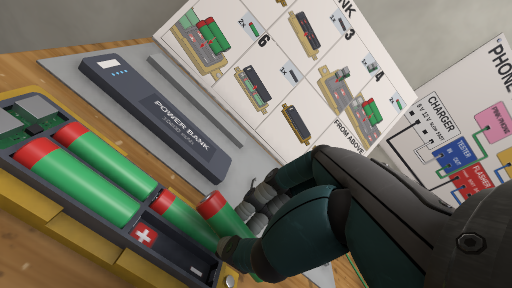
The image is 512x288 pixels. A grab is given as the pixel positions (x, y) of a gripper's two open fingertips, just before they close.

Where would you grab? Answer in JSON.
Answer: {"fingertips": [[124, 130], [173, 99]]}

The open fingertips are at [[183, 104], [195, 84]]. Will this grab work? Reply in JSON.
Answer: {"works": true}

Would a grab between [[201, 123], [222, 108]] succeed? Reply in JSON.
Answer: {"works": true}

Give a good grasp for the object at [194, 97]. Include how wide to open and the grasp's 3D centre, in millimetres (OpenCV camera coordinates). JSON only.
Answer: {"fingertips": [[195, 115], [213, 101]], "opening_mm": 68, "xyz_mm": [-72, -52, 314]}

